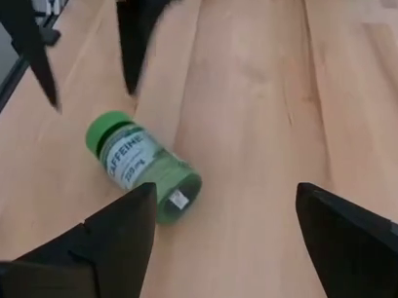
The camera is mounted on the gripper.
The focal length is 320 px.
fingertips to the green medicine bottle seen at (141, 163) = 0.133 m.
